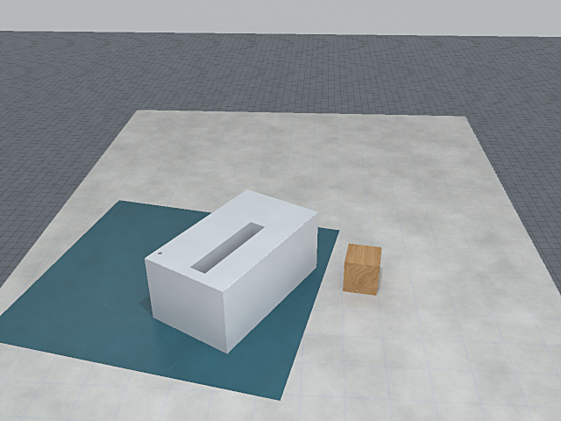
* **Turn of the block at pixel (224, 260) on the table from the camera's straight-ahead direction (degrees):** 34
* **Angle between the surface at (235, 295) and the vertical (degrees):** 0
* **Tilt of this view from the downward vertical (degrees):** 60
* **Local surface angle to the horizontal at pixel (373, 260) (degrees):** 0
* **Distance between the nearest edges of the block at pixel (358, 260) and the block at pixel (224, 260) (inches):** 1.4
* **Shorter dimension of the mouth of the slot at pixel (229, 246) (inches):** 0.7
